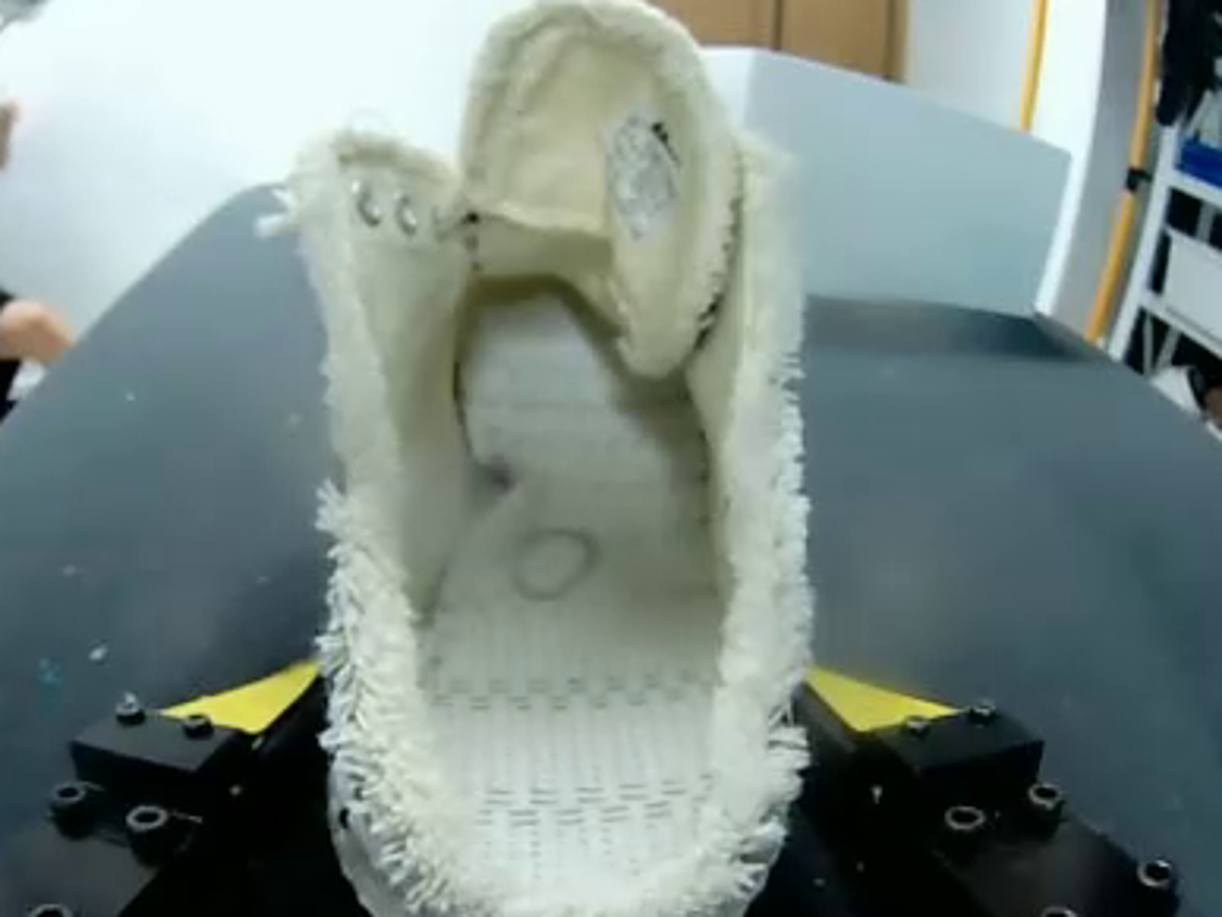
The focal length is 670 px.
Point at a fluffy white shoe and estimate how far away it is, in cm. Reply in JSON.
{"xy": [571, 638], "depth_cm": 12.7}
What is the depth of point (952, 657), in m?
0.14
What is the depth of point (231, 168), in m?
1.31
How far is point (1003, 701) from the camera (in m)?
0.13
